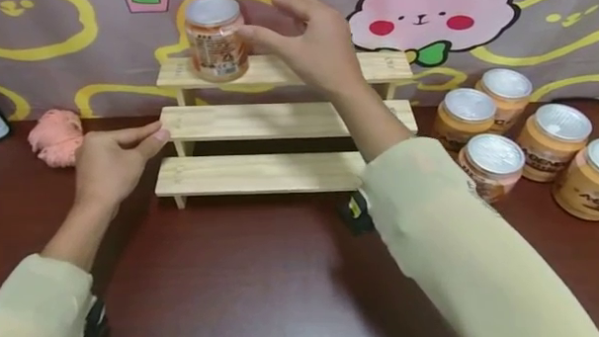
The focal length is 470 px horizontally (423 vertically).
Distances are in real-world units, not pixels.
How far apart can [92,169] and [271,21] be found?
0.255m

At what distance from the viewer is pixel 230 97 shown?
626 millimetres

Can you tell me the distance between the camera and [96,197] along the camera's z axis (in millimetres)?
435

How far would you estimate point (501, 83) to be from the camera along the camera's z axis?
570 mm

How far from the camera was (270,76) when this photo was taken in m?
0.546

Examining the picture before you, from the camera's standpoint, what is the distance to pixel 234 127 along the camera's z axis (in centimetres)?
54.8

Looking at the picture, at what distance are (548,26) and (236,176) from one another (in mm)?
409

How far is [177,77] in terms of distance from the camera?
1.762 ft

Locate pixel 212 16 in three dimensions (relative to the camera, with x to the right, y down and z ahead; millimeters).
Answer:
(-92, -176, 467)

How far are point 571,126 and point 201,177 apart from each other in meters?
0.419

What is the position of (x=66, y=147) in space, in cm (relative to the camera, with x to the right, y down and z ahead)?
(-29.3, -2.9, 58.1)

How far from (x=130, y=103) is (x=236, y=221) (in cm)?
24.4

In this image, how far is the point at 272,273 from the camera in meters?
0.514

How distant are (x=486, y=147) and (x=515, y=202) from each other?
130 mm

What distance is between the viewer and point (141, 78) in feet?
1.960

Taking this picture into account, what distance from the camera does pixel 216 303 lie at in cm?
49.4

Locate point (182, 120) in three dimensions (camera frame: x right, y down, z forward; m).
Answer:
(-0.139, -0.063, 0.547)

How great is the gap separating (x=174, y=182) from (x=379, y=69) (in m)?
0.280
